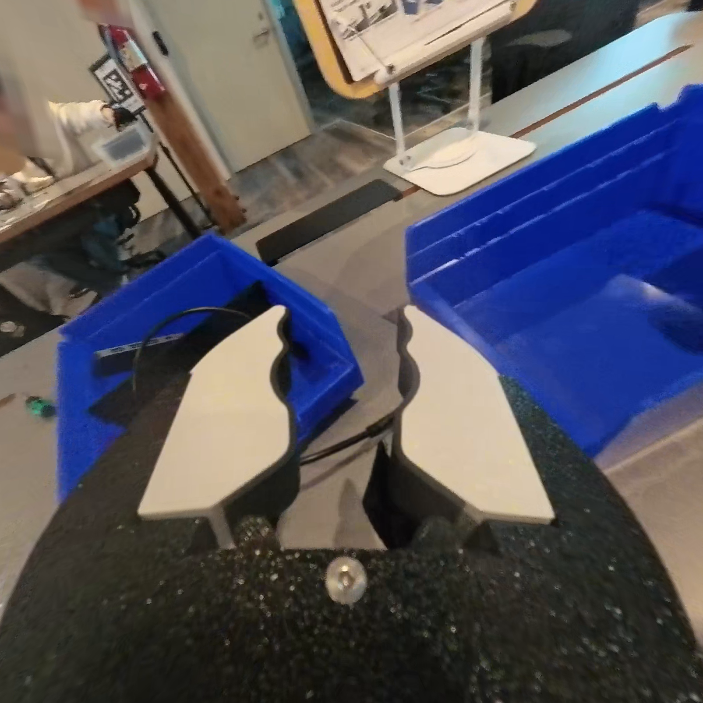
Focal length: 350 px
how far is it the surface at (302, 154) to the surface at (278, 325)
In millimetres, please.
3631 mm

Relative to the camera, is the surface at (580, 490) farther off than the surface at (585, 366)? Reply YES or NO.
NO

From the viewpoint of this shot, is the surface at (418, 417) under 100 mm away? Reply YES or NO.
YES

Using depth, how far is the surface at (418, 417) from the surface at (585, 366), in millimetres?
257 mm

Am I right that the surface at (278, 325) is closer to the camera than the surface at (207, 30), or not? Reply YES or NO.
YES

